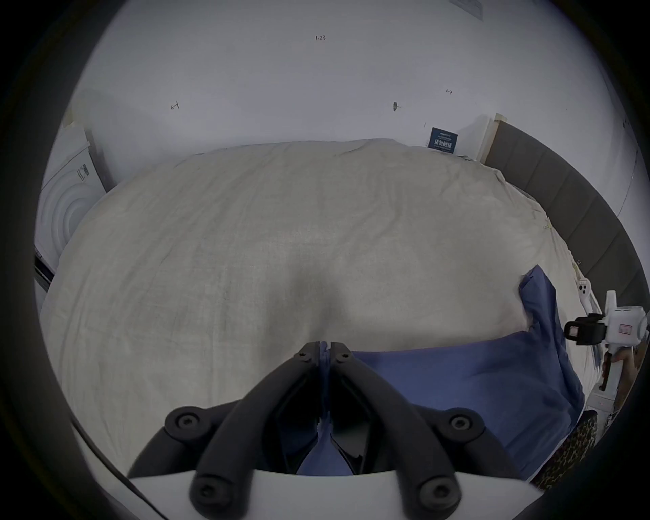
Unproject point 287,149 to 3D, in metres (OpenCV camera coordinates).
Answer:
(-0.132, -0.390, 0.593)

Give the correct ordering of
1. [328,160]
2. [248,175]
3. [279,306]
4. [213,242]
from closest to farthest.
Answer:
[279,306] < [213,242] < [248,175] < [328,160]

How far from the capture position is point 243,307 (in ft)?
0.722

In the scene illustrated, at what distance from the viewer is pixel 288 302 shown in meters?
0.229

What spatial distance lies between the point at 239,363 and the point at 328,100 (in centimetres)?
89.4

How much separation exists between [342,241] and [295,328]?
0.153 meters

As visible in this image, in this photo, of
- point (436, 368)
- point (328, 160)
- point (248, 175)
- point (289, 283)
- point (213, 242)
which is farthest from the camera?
point (328, 160)

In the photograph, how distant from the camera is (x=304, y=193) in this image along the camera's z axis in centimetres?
38.7

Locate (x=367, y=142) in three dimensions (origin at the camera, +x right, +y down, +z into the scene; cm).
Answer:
(17.3, -49.2, 68.6)

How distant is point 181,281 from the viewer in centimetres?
23.5

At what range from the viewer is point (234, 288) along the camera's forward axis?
0.235m

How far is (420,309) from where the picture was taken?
0.229 meters

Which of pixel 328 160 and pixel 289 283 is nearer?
pixel 289 283

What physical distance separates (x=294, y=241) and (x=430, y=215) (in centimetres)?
28.5

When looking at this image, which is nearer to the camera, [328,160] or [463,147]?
[328,160]

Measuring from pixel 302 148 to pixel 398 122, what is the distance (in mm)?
486

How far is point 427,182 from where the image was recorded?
46.5 centimetres

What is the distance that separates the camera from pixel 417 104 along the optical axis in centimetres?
61.6

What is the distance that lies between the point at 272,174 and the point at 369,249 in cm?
32.7

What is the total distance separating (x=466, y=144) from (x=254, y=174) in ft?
3.611

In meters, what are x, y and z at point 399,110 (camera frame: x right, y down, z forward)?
(0.334, -0.675, 0.649)

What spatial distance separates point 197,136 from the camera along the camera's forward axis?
2.067 ft

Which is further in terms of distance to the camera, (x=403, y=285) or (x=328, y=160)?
(x=328, y=160)
